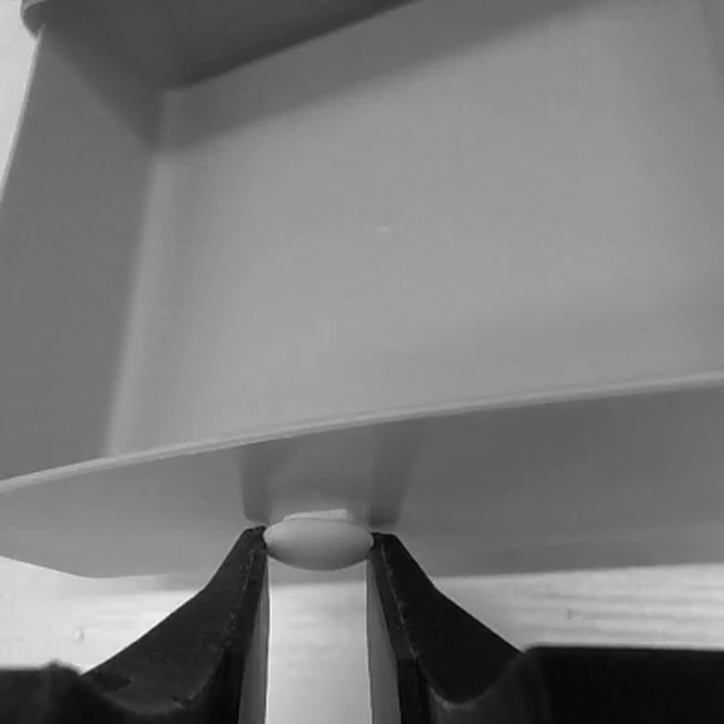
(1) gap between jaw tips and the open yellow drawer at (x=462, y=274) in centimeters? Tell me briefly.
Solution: The open yellow drawer at (x=462, y=274) is located 9.7 cm from the end effector's fingertips.
